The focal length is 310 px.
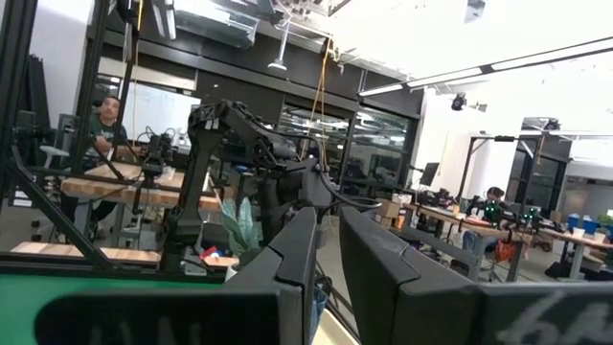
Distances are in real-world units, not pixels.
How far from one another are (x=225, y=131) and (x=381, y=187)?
4.20m

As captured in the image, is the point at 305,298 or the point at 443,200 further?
the point at 443,200

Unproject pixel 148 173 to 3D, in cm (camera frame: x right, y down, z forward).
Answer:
(-76.1, 2.7, 151.3)

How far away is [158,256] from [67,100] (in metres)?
3.40

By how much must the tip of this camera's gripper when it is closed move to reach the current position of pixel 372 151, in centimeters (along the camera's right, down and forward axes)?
(97.3, -26.3, 447.5)

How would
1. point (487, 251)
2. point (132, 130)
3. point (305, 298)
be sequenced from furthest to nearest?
point (132, 130), point (487, 251), point (305, 298)

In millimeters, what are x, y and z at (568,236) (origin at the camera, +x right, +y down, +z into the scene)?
(2968, 764, 3472)

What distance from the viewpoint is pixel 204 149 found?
0.68 m

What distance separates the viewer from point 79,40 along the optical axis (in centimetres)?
325.7

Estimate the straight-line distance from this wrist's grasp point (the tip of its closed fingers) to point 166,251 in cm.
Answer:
72.1

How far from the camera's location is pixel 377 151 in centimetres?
460.9

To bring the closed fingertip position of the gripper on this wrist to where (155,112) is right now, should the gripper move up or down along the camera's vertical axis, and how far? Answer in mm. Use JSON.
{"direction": "up", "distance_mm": 642}

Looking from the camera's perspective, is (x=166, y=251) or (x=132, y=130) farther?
(x=132, y=130)

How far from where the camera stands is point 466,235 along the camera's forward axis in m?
2.89

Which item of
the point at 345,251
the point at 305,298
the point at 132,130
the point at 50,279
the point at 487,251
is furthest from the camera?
the point at 132,130

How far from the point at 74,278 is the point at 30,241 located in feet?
0.66

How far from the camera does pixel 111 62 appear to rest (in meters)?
3.40

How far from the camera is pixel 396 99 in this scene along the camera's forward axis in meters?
4.57

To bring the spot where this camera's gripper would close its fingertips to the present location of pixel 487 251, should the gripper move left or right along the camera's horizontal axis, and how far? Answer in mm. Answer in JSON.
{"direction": "right", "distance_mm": 1692}

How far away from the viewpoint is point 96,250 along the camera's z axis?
64.9 cm

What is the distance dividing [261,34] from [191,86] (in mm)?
1056

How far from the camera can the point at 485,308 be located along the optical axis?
0.04 m

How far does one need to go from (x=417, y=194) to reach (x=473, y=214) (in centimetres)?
66.2

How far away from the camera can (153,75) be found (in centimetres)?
345.7

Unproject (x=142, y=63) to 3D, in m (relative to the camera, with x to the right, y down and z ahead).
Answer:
(-1.799, -1.157, 3.421)

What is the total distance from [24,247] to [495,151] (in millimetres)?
3929
